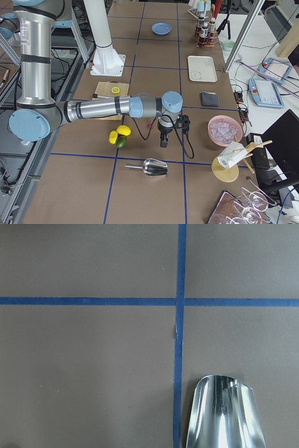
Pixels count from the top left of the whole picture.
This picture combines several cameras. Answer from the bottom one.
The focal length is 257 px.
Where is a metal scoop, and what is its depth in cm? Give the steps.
Location: (224, 437)
Edges: (187, 433), (263, 433)
Apparent size = 263 - 187 = 76 px
Real size ≈ 9.6 cm
Distance from the camera = focal length × real size / apparent size = 257 × 9.6 / 76 = 32.5 cm
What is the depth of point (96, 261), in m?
0.33
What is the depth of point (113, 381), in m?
0.34
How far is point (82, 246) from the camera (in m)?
0.33
